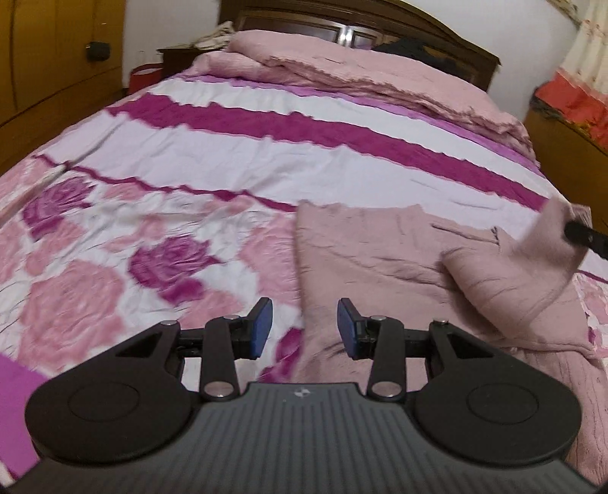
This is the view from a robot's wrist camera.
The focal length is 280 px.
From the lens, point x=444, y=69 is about 1290 mm away.
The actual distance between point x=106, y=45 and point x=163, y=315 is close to 2439 mm.
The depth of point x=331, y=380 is 190 mm.
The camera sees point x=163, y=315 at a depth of 203 mm.
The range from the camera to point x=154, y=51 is 1621 mm.
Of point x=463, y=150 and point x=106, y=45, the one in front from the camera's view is point x=463, y=150.
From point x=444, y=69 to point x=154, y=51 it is 2049 mm.
